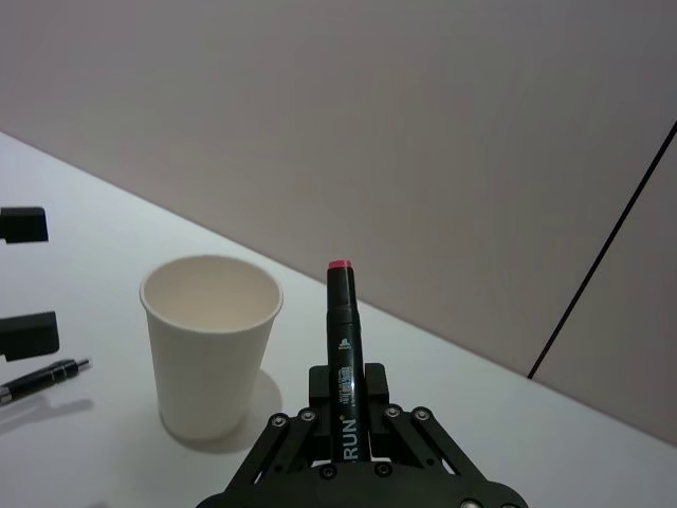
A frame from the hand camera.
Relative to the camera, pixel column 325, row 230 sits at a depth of 48.7 cm.
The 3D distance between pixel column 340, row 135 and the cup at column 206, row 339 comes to 27.1 cm.
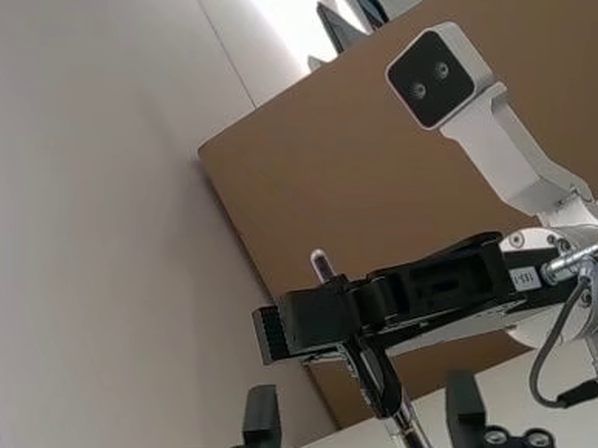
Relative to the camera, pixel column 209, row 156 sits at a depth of 83.0 cm.
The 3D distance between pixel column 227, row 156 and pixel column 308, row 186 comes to 12.4 cm.
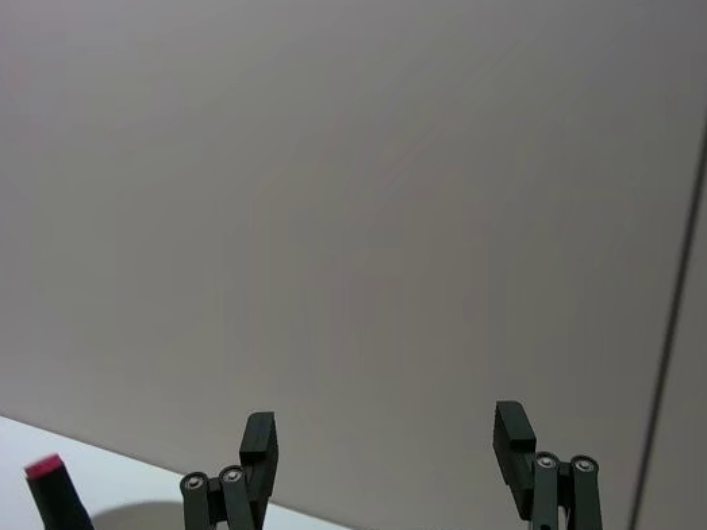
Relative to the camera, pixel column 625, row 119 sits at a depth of 34.6 cm.
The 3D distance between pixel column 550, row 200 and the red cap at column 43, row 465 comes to 33.3 cm.
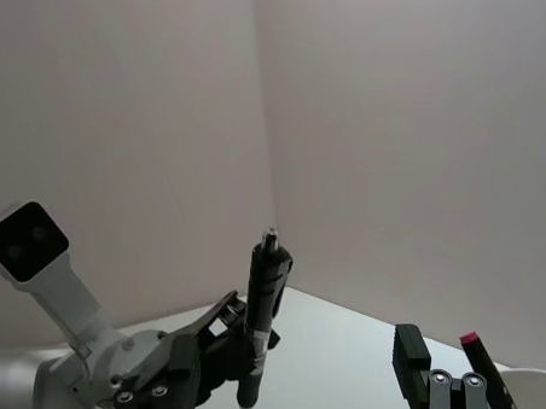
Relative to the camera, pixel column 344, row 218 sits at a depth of 81.0 cm.
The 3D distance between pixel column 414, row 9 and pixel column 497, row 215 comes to 28.4 cm.
